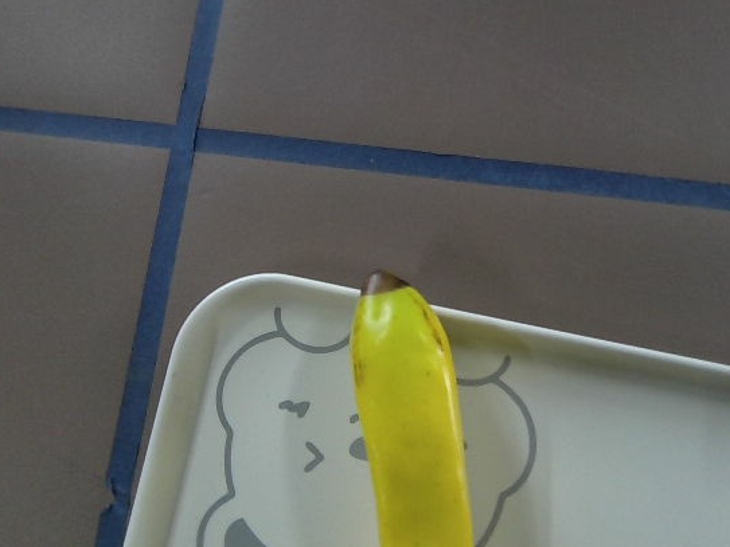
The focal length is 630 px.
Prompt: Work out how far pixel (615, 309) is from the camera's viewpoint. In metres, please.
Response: 0.217 m.

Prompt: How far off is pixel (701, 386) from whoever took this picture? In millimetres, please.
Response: 208 mm.

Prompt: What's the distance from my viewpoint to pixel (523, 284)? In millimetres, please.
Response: 222 mm.

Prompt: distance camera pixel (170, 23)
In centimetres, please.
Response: 25.2 cm.

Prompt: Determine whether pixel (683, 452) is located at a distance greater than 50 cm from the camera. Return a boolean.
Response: False

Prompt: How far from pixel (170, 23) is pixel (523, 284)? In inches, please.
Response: 6.8 in.

